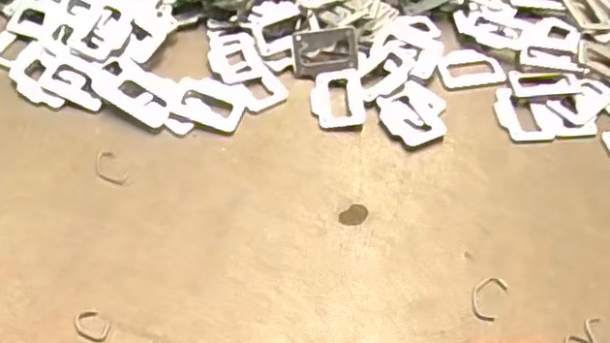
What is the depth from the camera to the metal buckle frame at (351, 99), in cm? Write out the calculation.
Edge pixels: (337, 71), (337, 128)
Actual span parallel to the image plane: about 4.4 cm
Span in the image = 128 - 71 = 57 px
Focal length: about 650 px
Depth = focal length * actual span / span in the image = 650 * 4.4 / 57 = 50.2 cm
